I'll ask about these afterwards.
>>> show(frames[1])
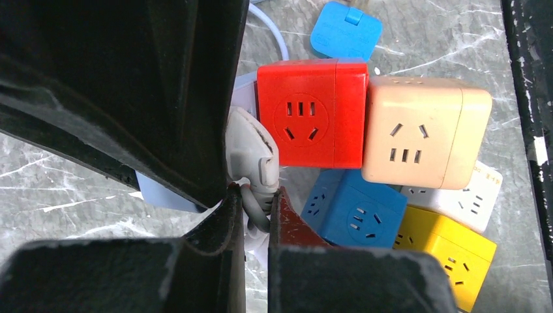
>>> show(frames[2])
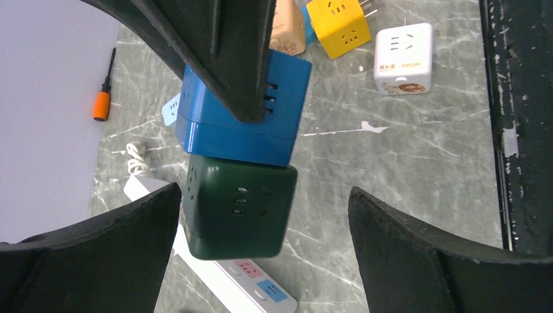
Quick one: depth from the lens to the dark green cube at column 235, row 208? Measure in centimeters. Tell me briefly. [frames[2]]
It's roughly 14.9cm from the lens.
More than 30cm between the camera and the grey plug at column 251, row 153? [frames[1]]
No
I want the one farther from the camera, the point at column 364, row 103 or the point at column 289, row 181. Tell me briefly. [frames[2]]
I'd go with the point at column 364, row 103.
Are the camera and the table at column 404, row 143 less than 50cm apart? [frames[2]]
Yes
